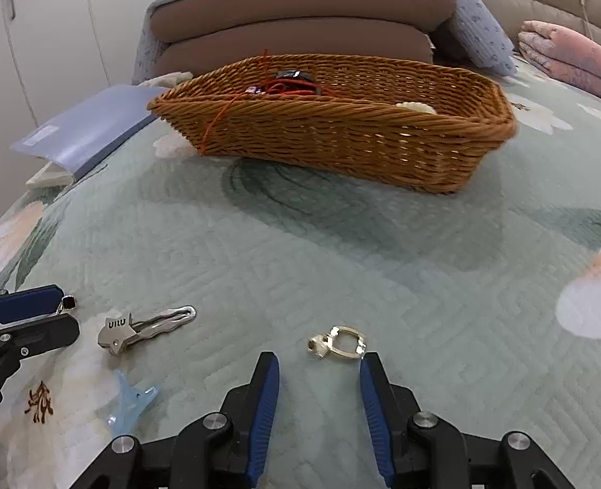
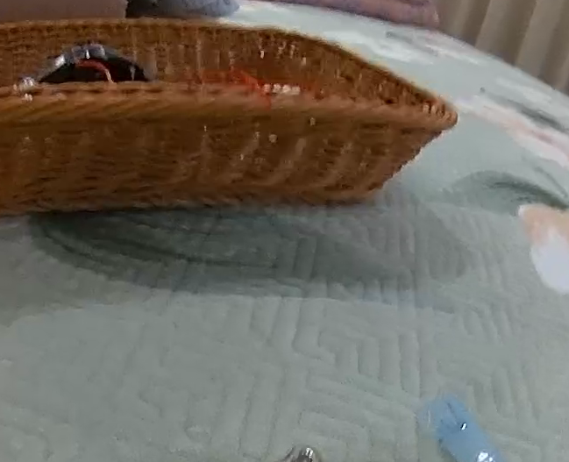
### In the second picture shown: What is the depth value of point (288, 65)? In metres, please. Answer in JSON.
{"answer_m": 0.384}

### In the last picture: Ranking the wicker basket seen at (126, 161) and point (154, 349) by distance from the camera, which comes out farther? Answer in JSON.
{"answer": "wicker basket seen at (126, 161)"}

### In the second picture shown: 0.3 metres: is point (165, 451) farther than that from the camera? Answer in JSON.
{"answer": false}

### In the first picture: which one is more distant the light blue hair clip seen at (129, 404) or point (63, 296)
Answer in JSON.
{"answer": "point (63, 296)"}

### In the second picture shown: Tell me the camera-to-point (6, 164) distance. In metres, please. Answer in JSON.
{"answer_m": 0.190}

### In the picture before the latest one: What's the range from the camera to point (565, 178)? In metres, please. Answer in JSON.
{"answer_m": 0.212}

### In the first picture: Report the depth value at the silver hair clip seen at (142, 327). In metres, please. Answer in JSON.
{"answer_m": 0.140}

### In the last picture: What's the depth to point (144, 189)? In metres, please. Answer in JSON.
{"answer_m": 0.230}

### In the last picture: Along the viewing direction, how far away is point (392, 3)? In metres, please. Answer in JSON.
{"answer_m": 1.399}

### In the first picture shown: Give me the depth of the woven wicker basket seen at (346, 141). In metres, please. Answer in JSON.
{"answer_m": 0.189}

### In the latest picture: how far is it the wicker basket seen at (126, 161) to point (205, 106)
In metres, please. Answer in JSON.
{"answer_m": 0.041}

